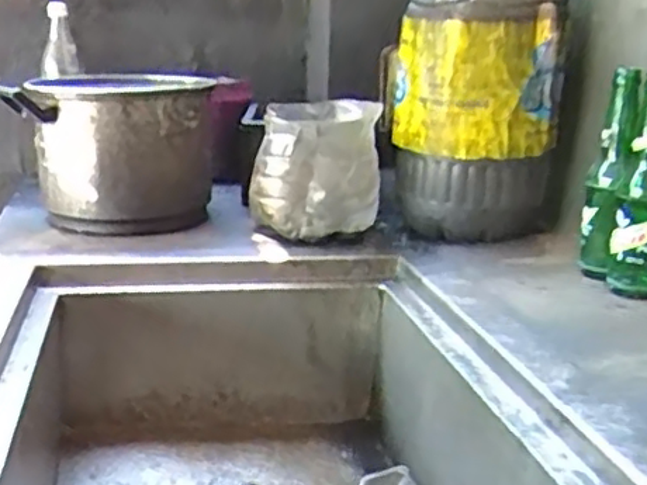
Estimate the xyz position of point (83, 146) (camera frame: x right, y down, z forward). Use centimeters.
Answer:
(-30.9, -12.3, 99.1)

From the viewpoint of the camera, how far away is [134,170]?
102.3cm

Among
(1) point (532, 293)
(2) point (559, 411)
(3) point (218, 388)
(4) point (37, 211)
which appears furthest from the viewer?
(4) point (37, 211)

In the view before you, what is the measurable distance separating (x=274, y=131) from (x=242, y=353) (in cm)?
28.2

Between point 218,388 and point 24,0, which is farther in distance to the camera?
point 24,0

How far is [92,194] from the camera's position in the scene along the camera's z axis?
39.31 inches

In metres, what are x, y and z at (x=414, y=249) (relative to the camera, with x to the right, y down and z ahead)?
(0.115, 0.010, 1.030)

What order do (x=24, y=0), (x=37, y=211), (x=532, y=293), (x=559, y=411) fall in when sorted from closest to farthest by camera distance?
(x=559, y=411), (x=532, y=293), (x=37, y=211), (x=24, y=0)

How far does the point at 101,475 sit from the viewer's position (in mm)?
818

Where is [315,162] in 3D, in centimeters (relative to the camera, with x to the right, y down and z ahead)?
(-1.1, -9.9, 98.4)

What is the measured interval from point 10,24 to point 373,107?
2.741 feet

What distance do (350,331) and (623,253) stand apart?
32.9cm

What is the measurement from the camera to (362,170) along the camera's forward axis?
1006 mm

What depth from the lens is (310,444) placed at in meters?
0.93

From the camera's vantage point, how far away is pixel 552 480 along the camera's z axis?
56.3 cm

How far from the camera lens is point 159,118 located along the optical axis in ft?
3.28

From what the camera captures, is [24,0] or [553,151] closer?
[553,151]

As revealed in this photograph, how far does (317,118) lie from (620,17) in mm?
400

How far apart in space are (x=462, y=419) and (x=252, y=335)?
0.30 meters

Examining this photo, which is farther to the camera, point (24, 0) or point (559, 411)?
point (24, 0)

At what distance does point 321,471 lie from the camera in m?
0.86

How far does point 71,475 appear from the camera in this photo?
32.27 inches

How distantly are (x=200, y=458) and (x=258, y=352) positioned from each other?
0.508ft
